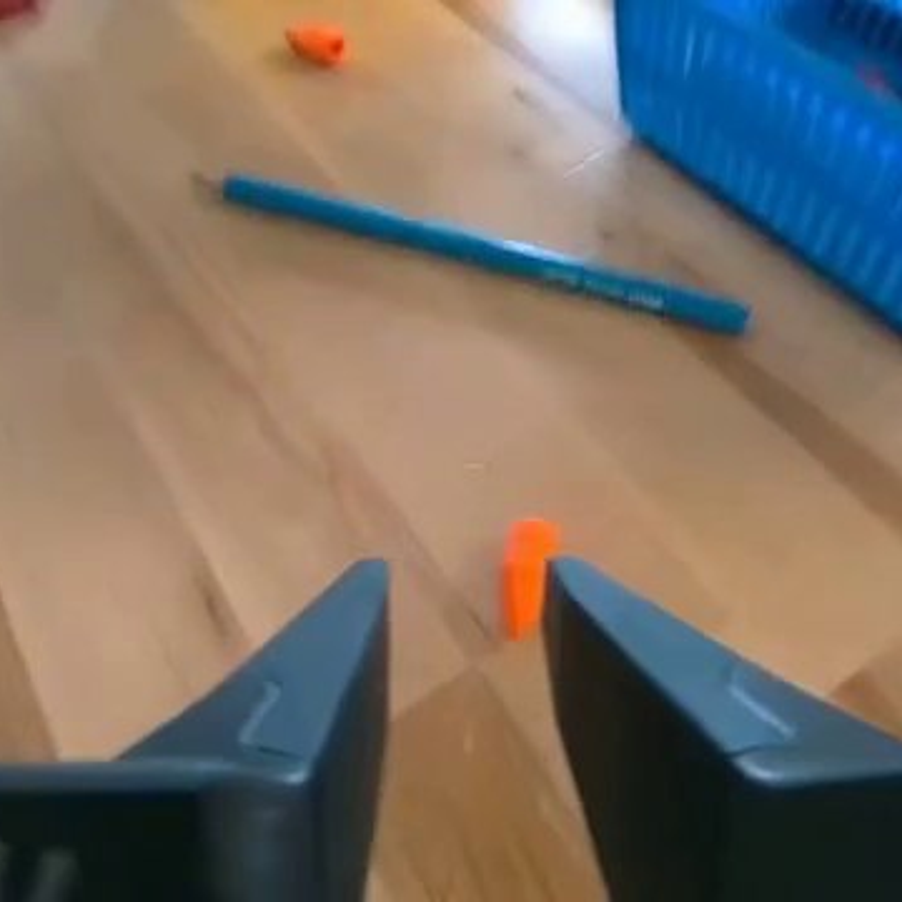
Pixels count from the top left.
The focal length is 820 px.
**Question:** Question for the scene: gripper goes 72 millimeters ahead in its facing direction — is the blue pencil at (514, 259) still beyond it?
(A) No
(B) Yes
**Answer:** B

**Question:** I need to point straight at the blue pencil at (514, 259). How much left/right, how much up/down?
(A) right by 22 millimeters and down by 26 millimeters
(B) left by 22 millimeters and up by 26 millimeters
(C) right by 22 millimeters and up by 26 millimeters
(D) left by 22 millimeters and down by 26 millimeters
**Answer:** C

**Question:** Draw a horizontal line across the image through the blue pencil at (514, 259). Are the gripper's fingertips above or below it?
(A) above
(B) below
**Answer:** B

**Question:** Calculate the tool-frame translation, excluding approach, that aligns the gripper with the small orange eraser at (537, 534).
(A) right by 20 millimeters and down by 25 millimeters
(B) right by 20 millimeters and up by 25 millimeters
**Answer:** A

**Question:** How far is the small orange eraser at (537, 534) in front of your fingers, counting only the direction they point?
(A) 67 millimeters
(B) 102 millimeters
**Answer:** A

